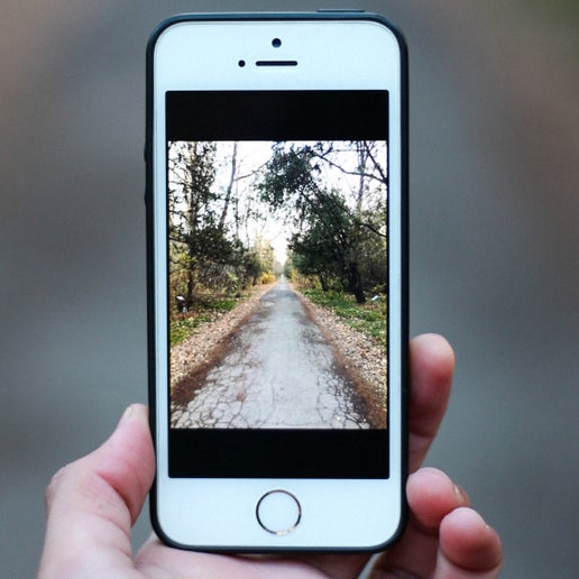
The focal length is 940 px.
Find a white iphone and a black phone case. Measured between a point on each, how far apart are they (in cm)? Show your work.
White iphone: pixel (276, 281), depth ≈ 22.4 cm
Black phone case: pixel (153, 248), depth ≈ 21.9 cm
Difference in the image plane ≈ 3.0 cm
Depth difference = 22.4 − 21.9 = 0.5 cm
Straight-line distance = √(difference in the image plane² + depth difference²) = √(3.0² + 0.5²) = 3.0 cm
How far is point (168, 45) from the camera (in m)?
0.221
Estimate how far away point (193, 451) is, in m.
0.218
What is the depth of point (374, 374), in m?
0.220
